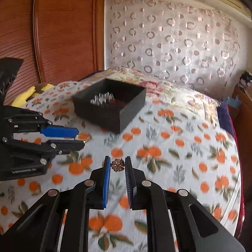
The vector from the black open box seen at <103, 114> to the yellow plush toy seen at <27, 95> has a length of 549 millimeters.
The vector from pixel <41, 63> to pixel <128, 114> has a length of 899 millimeters.
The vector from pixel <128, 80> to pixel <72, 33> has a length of 753 millimeters.
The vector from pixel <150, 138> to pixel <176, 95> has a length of 935 millimeters.
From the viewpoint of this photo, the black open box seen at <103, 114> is 219 millimeters away.
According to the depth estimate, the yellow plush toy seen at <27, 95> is 456 millimeters from the camera.
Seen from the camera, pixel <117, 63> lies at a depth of 2089 millimeters.
